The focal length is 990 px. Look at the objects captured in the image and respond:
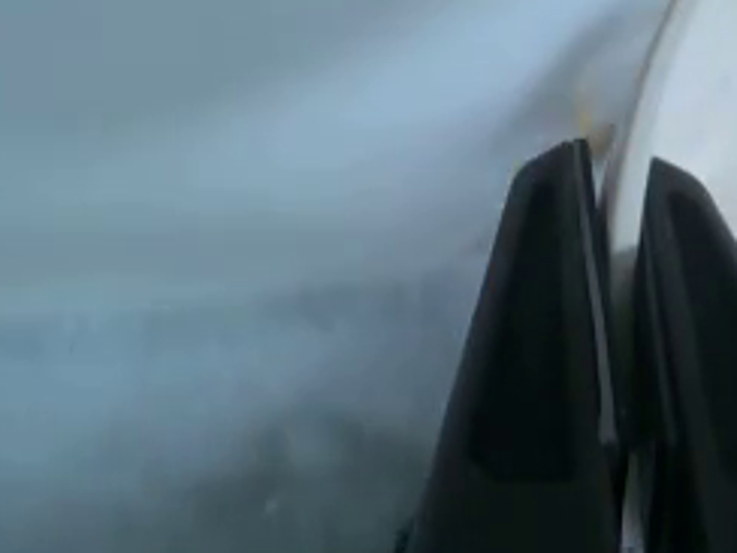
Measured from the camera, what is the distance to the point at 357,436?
931 mm

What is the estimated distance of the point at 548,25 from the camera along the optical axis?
0.862ft

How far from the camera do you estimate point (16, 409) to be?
881 mm

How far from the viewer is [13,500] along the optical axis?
2.865 feet

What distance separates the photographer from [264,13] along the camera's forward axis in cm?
24.3

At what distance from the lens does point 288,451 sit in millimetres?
918

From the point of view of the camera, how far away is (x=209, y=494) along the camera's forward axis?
2.960ft

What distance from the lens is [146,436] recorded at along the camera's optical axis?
0.897 meters

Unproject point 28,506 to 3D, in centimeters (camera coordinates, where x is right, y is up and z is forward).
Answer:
(-27.2, -18.7, 87.5)

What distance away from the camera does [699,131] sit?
132mm
